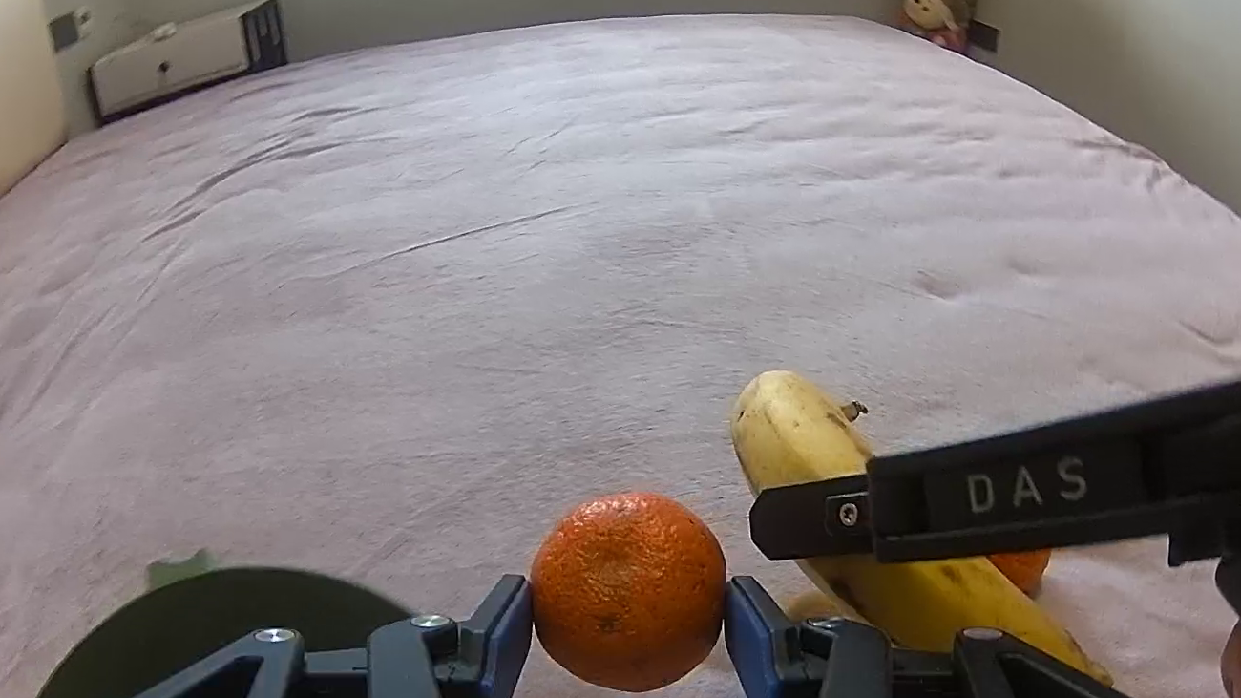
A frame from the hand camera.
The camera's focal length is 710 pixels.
- Before the grasp: does the small orange fruit at (x=628, y=580) fit within a 6 cm grip aperture?
- Yes.
- The banana at (x=792, y=433) — depth? A rough figure will do.
- 19 cm.
- Guess how far the pink bedspread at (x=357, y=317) is from the lens. A rough figure will do.
- 51 cm.
